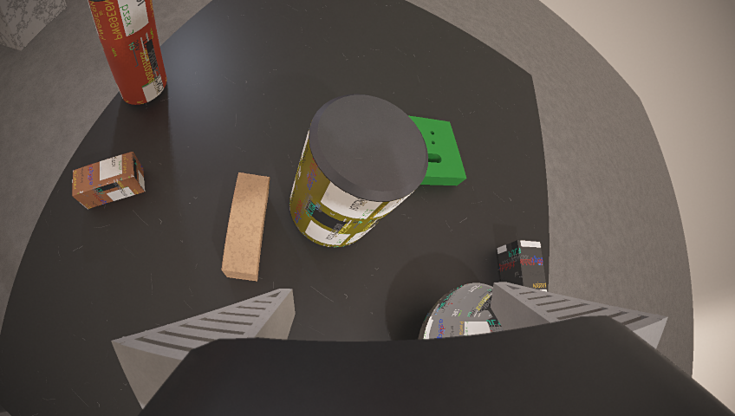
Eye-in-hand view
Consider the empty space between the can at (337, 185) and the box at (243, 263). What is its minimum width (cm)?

1.9 cm

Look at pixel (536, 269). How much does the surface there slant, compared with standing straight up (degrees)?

90°

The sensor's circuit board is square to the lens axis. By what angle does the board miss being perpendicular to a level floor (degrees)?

61°

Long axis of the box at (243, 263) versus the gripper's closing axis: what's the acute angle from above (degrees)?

88°

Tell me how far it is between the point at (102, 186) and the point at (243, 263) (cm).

13.5 cm

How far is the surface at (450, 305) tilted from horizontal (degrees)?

48°

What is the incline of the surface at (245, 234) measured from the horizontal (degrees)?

0°

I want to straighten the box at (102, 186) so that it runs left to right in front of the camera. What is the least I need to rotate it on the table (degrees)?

23°

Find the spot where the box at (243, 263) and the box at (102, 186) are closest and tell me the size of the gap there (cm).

8.7 cm

